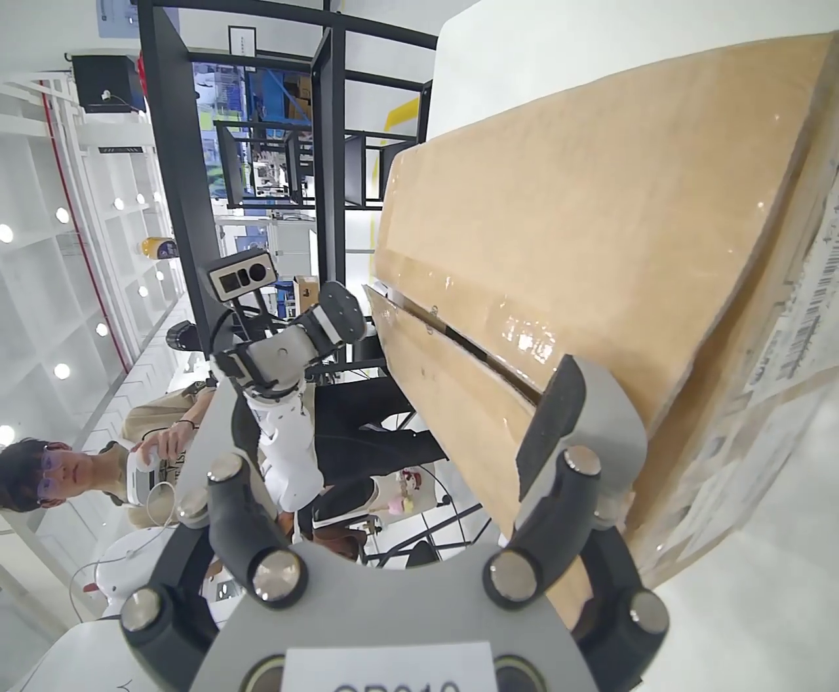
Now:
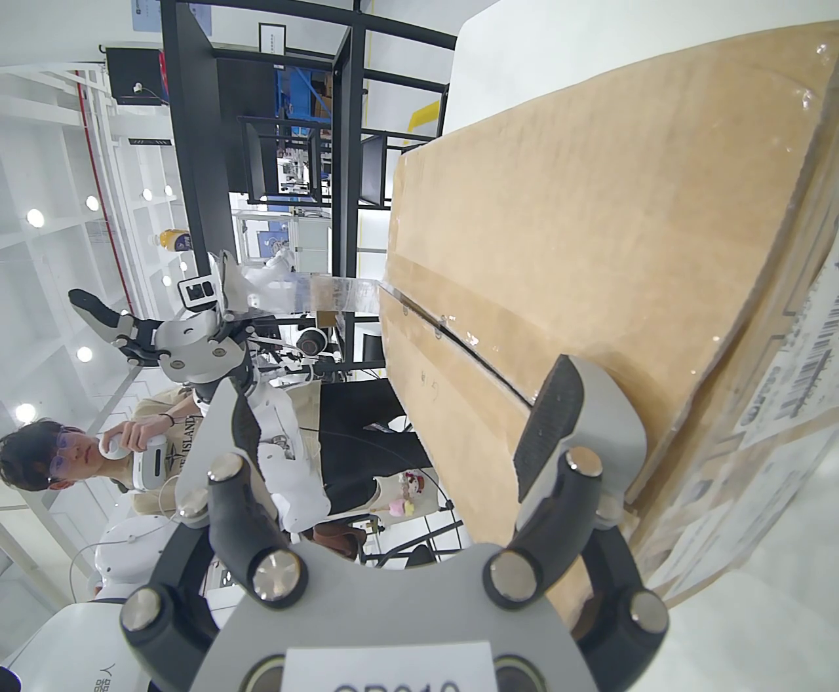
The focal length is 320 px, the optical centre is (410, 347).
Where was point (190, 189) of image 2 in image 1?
[173, 195]
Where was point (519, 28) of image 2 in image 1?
[501, 27]
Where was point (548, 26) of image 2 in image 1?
[531, 25]
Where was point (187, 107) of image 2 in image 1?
[166, 113]
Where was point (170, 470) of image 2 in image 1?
[165, 481]
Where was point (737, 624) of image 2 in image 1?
[743, 583]
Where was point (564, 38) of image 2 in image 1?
[547, 37]
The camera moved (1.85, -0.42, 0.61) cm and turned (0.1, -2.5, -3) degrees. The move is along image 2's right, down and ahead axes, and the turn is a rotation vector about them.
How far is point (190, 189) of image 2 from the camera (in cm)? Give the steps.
Match in image 1: (173, 195)
Lens distortion: too large to triangulate
Depth by eye ≈ 62.4 cm
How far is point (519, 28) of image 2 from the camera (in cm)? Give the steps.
Match in image 1: (501, 27)
Lens distortion: too large to triangulate
Depth by eye ≈ 34.8 cm
